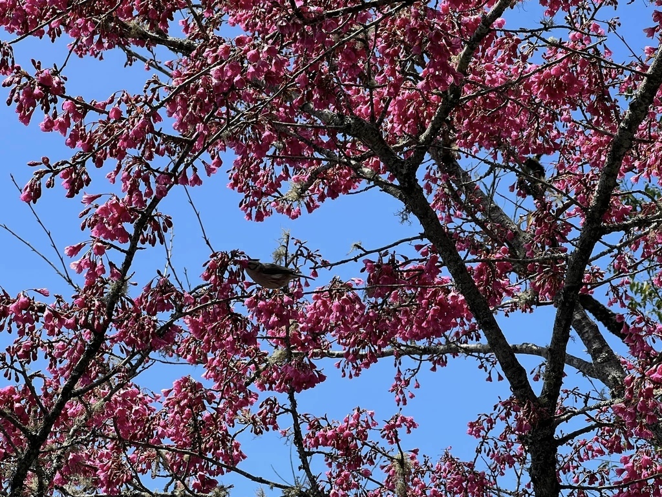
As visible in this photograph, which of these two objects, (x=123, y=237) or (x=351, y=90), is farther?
(x=351, y=90)

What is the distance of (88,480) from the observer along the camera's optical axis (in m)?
6.46

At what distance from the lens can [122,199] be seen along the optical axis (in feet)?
17.1

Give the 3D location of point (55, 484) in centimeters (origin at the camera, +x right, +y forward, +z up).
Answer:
(-248, 639, -212)

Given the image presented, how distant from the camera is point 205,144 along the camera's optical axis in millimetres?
5266

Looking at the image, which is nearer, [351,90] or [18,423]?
[18,423]

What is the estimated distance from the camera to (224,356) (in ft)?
24.1

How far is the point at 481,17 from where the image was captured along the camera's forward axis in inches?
291

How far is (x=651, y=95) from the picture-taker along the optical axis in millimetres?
6027

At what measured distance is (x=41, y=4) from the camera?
21.3ft

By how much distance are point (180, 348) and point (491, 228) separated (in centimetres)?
372

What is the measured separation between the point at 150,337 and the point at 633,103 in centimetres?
447

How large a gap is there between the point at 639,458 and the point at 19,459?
5.81 meters

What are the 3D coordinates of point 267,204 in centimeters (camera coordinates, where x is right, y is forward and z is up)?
(-73, 812, 50)

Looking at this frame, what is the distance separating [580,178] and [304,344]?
15.0 feet

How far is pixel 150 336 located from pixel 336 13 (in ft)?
9.09

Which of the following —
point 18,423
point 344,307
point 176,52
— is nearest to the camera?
point 18,423

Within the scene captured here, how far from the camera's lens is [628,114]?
616 cm

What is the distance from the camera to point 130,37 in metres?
7.17

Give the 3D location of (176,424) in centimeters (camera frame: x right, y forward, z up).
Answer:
(-156, 720, -178)

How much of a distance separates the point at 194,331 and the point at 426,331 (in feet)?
7.51

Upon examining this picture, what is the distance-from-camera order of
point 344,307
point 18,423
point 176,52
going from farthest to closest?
1. point 176,52
2. point 344,307
3. point 18,423

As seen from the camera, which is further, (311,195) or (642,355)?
(311,195)
